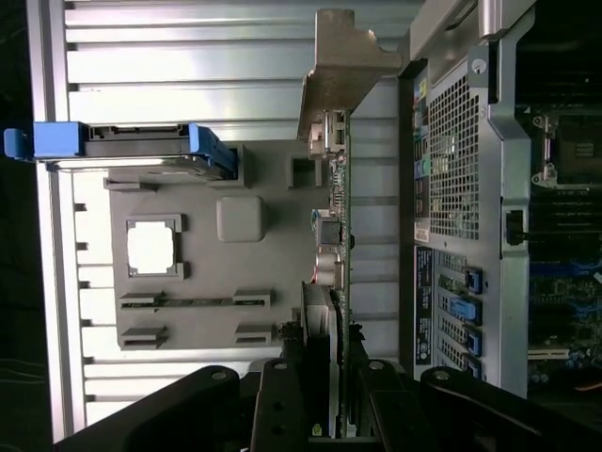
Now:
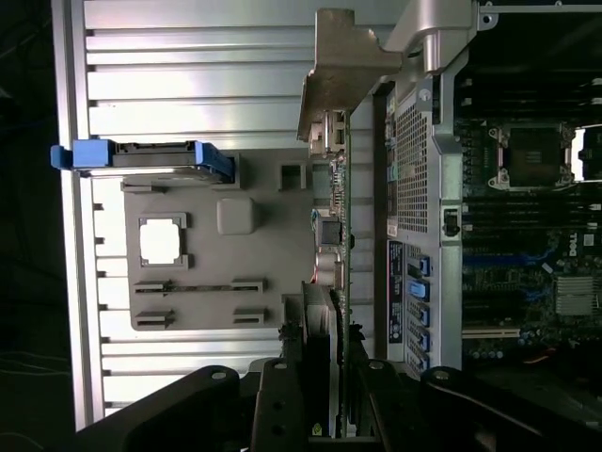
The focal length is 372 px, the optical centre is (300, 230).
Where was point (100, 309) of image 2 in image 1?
[82, 325]
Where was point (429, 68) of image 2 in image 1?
[486, 31]
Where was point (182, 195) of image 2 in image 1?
[177, 193]
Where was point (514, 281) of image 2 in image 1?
[561, 293]
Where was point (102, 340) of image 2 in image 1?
[84, 361]
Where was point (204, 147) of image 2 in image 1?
[201, 132]
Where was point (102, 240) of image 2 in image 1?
[84, 245]
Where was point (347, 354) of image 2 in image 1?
on the gripper
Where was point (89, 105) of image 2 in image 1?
[69, 90]
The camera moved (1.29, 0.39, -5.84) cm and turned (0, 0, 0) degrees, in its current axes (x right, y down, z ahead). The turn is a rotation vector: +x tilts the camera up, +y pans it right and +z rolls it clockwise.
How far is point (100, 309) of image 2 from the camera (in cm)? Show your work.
Match in image 1: (82, 325)
Lens distortion: small
With the camera's turn undone = (82, 325) rotated by (0, 0, 0) degrees = (82, 325)
Parallax in x = 82 - 100 = -18 px
Pixels from centre = 82 - 300 = -218 px
Depth = (focal length * move right - pixels from centre * move ahead) / parallax = (372 * 1.29 - (-218) * (-5.84)) / (-18) = (479.88 - 1273.12) / (-18) = -793.24 / (-18) = 44.1 cm
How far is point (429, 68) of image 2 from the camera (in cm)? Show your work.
Match in image 1: (486, 31)
Lens distortion: small
With the camera's turn undone = (486, 31) rotated by (0, 0, 0) degrees = (486, 31)
Parallax in x = 486 - 429 = 57 px
Pixels from centre = 486 - 300 = 186 px
Depth = (focal length * move right - pixels from centre * move ahead) / parallax = (372 * 1.29 - 186 * (-5.84)) / 57 = (479.88 - (-1086.24)) / 57 = 1566.12 / 57 = 27.5 cm
